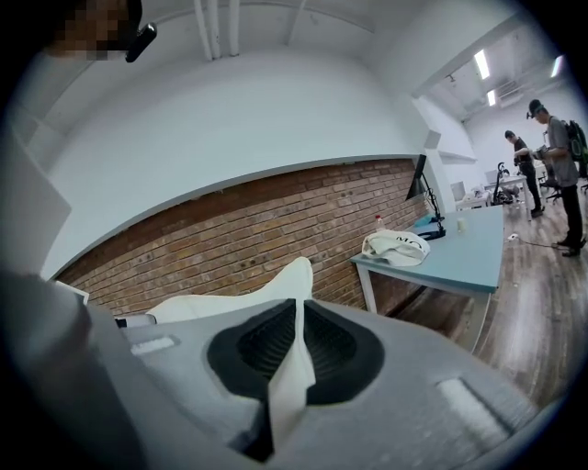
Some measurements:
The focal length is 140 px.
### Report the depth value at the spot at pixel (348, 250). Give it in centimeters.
95.0 cm

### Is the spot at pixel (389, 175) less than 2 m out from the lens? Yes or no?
Yes

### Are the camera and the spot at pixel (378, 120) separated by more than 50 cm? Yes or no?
Yes

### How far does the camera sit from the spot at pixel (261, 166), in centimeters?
69.9 cm

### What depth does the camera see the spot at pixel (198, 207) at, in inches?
28.9 in

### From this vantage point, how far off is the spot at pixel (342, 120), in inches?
33.8 in

